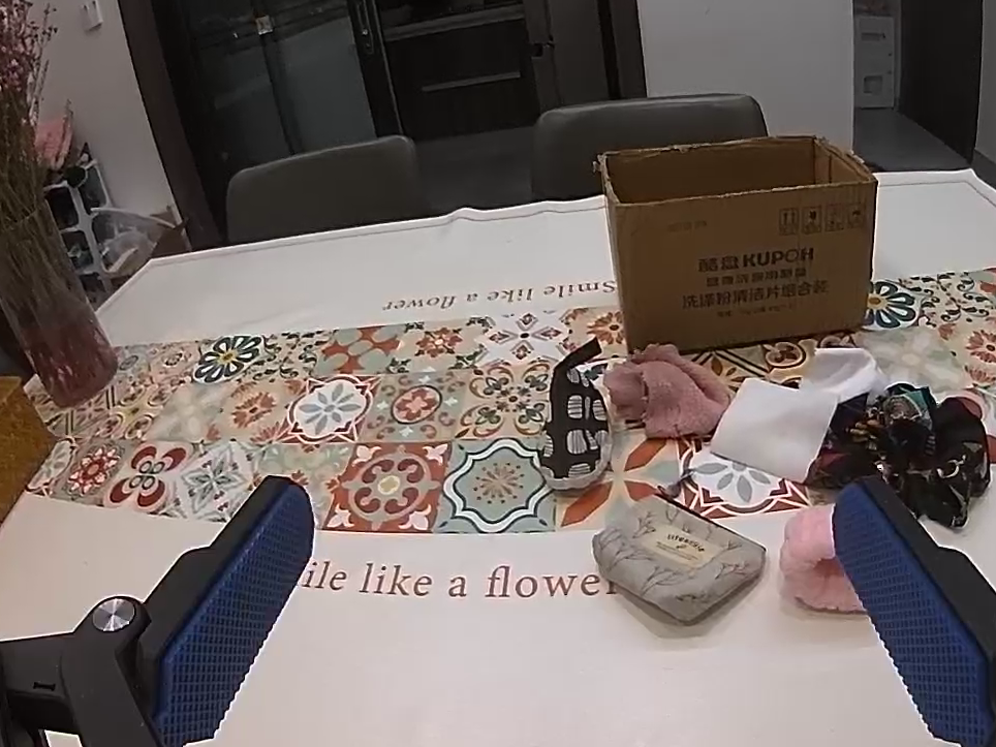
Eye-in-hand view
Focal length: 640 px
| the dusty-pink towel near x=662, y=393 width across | 64 millimetres |
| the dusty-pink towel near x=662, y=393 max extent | 90 millimetres |
